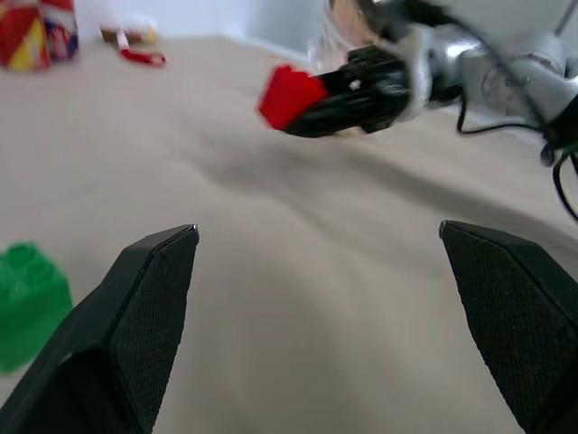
Input: Depth-wise, point (168, 300) or point (258, 211): which comes first?
Output: point (168, 300)
Input: From where this photo was taken, how far away is point (379, 302)?
Output: ~23 cm
Input: how far is point (104, 297) from point (379, 302) in real life
Output: ~19 cm
Input: Camera distance of point (452, 50)?
Output: ~29 cm
Input: Estimate how far from the lens point (150, 348) is.
Output: ~7 cm
Input: Which is the more faraway one, point (104, 297) or point (337, 151)?
Output: point (337, 151)
Input: Can you measure point (337, 151) to point (452, 50)?
Output: ~16 cm
